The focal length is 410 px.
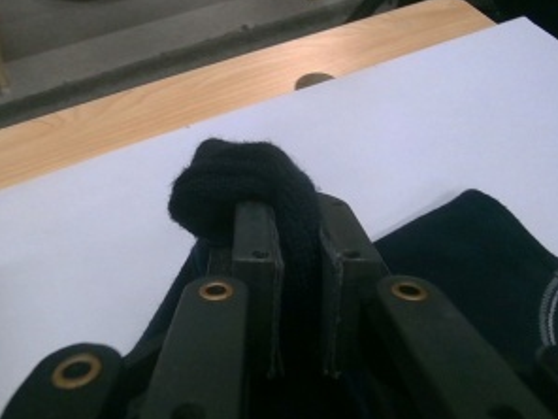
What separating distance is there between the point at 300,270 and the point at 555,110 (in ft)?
1.341

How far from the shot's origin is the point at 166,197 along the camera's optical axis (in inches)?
12.64

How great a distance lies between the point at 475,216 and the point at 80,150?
34.2 centimetres

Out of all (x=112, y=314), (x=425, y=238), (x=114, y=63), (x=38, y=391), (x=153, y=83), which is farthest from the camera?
(x=114, y=63)

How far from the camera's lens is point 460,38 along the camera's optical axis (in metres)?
0.449

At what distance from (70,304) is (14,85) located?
1309 mm

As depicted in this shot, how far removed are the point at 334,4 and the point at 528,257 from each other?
58.75 inches

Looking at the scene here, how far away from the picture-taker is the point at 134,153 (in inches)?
13.52

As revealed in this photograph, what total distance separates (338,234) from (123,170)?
0.947ft

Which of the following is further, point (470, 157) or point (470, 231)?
point (470, 157)

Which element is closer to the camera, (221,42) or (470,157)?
(470,157)

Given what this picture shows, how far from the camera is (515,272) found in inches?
11.69

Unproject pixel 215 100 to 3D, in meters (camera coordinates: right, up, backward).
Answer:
(-0.065, 0.110, -0.410)

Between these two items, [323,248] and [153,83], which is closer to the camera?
[323,248]

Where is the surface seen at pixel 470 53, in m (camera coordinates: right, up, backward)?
(0.197, 0.162, -0.436)

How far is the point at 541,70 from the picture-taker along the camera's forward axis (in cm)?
42.4

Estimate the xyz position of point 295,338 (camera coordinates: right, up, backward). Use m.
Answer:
(0.003, -0.026, -0.084)

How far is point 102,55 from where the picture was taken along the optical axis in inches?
53.18

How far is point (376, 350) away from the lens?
72 millimetres

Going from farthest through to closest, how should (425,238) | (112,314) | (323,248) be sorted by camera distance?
(425,238) > (112,314) > (323,248)

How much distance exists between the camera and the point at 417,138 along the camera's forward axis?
0.367 metres

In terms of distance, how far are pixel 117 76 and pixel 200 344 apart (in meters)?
1.424

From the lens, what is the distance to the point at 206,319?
0.206 feet
